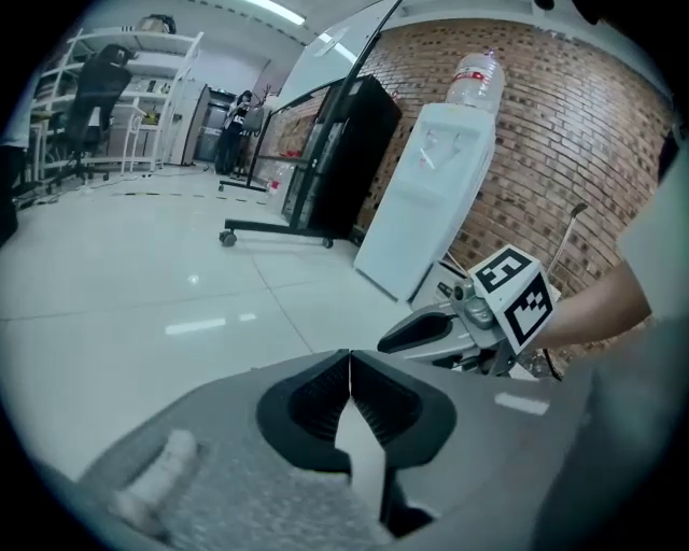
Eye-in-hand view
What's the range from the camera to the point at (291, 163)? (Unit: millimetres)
727 mm
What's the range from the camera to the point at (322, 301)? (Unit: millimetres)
488 mm
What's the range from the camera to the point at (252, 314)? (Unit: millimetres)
343 mm
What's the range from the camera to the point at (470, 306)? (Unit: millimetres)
151 mm
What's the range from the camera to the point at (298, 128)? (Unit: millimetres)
985 mm
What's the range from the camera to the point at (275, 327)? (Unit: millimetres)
341 mm
